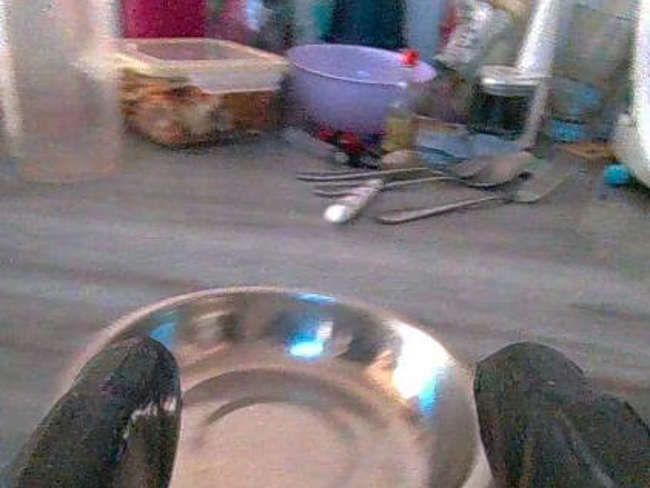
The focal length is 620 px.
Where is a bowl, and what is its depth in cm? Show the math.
Position in the image: (339, 88)
Edges: (293, 90), (401, 90)
Span in pixels = 401 - 293 = 108 px
Real span ≈ 9.4 cm
Distance = focal length · real span / span in pixels = 620 · 9.4 / 108 = 54.0 cm
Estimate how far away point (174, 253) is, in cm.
33.9
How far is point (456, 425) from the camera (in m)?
0.206
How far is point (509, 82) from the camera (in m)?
0.551
